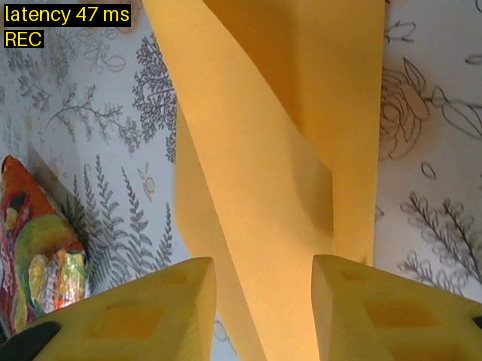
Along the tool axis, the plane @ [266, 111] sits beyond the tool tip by 3.2 cm.
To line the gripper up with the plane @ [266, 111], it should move 0.1 cm right and 2.7 cm up.
